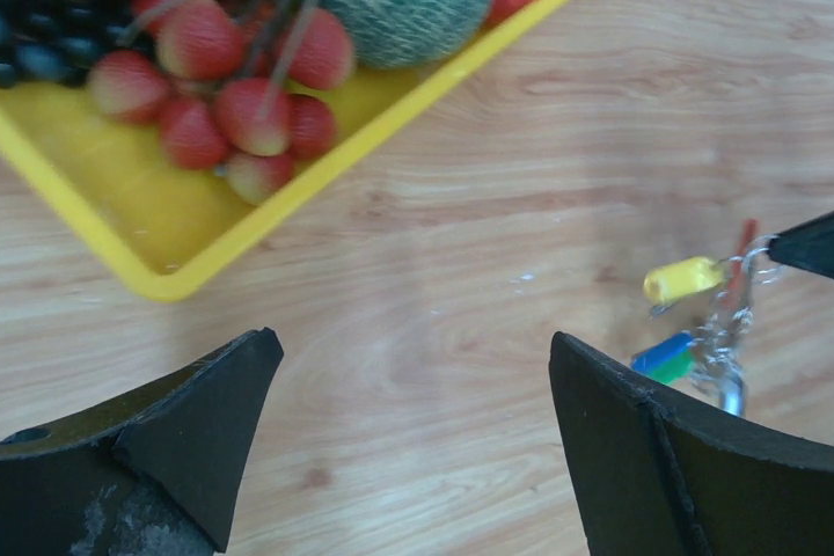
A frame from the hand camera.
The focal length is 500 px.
1. Quick question: if the gripper goes left, does it move toward the yellow key? Yes or no?
no
2. jaws left of the yellow tray seen at (159, 217)? Yes or no?
no
3. moving the gripper 30 centimetres forward: do the fingertips end up past the yellow key? Yes or no?
yes
